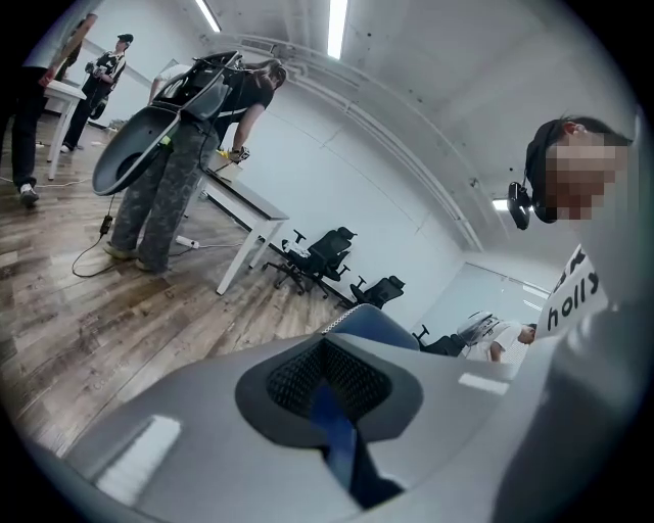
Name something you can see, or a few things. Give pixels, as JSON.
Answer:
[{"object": "white table", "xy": [239, 209]}]

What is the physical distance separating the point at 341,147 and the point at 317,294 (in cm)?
262.0

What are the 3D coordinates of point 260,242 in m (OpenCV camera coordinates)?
(-1.072, -0.256, 2.559)

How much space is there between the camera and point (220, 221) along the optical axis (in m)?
2.173

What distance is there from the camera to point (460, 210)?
2118 mm

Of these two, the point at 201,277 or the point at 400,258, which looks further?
the point at 400,258

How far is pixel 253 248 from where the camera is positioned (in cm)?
222.5

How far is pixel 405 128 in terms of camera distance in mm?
2078

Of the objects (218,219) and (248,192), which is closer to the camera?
(248,192)

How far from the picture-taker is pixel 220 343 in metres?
0.746

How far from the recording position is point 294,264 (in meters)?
1.846

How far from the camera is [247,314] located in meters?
1.113

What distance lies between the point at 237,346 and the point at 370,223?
103.29 inches

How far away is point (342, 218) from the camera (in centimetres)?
265.4

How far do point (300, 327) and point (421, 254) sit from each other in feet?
8.931

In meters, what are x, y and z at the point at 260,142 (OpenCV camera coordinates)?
(-1.142, -2.129, 2.349)

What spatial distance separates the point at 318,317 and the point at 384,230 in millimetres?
1954

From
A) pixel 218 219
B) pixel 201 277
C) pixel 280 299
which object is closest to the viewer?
pixel 201 277
